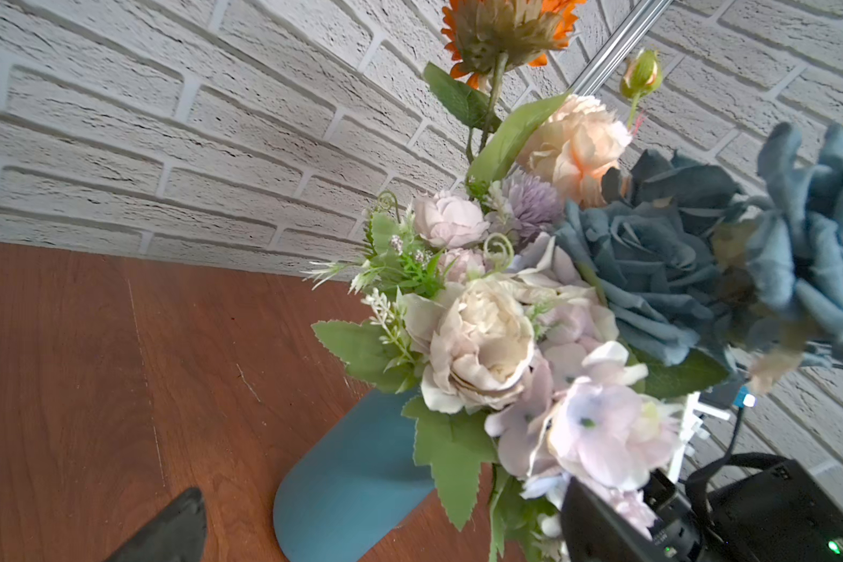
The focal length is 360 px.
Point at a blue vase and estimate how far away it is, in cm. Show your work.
Location: (357, 486)
Opposite edges: (319, 442), (399, 522)
Size in pixels = √((399 − 319)² + (522 − 442)²) = 113 px
True size ≈ 8.7 cm
Depth = focal length × true size ÷ size in pixels = 360 × 8.7 ÷ 113 = 27.7 cm
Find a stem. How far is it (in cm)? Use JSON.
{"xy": [503, 57], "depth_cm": 19.3}
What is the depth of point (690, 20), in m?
0.59
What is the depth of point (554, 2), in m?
0.17
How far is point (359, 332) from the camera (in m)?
0.20
